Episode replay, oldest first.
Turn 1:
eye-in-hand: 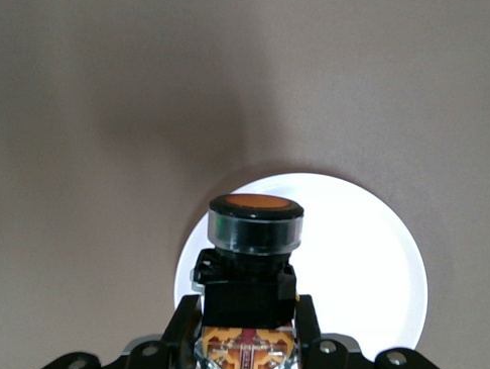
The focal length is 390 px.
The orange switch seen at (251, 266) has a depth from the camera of 13.4 cm.
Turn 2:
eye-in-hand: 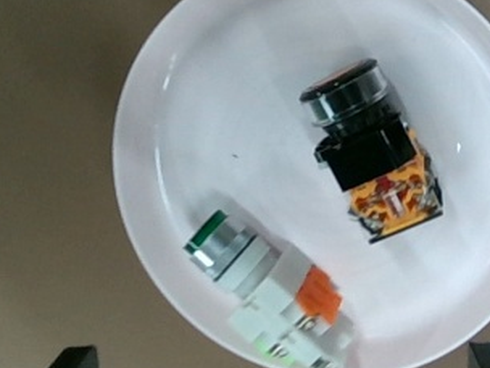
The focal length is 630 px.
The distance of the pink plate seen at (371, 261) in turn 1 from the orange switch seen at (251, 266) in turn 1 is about 18.1 cm.
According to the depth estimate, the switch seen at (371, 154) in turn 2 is 23.7 cm from the camera.
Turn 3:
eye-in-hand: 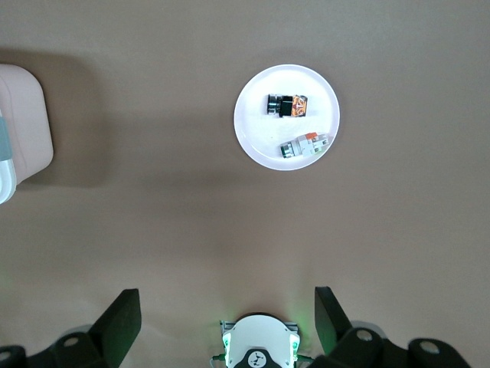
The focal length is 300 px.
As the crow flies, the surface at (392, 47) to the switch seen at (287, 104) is 19.3 cm.
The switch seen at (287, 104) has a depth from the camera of 50.0 cm.
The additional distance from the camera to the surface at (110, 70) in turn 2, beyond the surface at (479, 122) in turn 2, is 5.1 cm.
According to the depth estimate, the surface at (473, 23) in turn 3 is 46.0 cm from the camera.
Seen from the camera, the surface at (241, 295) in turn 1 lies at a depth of 13.4 cm.
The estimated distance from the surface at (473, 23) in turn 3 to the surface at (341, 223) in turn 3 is 39.5 cm.
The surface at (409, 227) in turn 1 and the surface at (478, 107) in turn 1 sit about 10.2 cm from each other.
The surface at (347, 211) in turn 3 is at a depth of 59.2 cm.
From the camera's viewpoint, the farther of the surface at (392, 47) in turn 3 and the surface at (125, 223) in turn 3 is the surface at (125, 223) in turn 3.
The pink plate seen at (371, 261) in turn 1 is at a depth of 28.7 cm.
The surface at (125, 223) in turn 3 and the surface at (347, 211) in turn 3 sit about 47.1 cm from each other.
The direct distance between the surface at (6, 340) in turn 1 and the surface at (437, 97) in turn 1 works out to 38.6 cm.
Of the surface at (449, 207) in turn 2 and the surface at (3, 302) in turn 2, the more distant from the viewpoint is the surface at (3, 302) in turn 2.
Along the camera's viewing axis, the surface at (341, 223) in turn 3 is 60.3 cm out.
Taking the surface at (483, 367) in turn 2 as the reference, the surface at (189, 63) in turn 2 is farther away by 14.2 cm.
